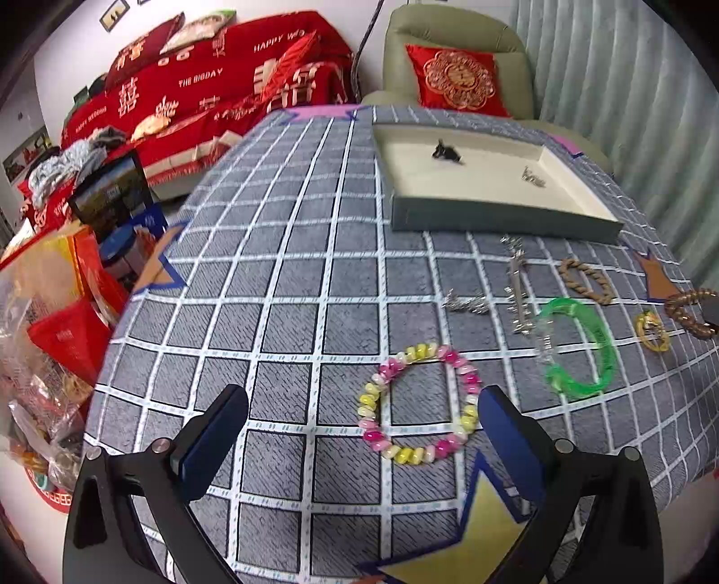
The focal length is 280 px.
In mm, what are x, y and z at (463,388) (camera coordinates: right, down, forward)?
(58, 47, 148)

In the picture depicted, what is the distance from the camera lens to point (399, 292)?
18.9cm

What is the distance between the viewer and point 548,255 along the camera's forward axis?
21.4 cm

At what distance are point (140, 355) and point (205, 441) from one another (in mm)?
143

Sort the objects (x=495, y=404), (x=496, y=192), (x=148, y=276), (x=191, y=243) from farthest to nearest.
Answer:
(x=496, y=192)
(x=191, y=243)
(x=148, y=276)
(x=495, y=404)

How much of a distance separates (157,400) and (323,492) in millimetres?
123

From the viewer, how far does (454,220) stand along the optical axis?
21.5cm

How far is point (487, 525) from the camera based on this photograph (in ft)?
0.33

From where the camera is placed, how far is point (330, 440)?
0.434 ft

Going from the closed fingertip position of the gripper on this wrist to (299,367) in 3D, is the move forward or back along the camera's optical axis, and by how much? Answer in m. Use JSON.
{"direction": "forward", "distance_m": 0.027}

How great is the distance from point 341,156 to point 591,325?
0.33 meters

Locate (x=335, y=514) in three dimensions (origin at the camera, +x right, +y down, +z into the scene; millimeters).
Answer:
(-13, 102, 109)

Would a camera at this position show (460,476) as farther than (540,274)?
No

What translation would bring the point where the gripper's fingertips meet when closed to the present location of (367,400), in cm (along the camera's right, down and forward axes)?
(0.3, 1.5, 1.3)

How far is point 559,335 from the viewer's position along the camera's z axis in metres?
0.17

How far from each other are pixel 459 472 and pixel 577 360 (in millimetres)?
119

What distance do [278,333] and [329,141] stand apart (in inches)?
12.63

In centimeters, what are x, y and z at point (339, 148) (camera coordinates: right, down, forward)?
(-3.1, -21.8, 33.5)

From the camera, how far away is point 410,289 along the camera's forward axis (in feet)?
0.62

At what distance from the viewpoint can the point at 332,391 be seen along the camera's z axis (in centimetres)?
14.9

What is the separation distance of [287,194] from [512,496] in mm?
314

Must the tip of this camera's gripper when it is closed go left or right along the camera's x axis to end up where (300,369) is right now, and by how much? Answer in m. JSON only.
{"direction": "left", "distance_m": 0.036}

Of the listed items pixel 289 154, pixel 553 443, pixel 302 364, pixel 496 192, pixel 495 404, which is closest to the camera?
pixel 553 443

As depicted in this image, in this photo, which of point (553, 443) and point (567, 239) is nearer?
point (553, 443)

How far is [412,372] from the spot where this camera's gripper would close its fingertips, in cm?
3.8

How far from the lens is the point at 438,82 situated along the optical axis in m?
0.82
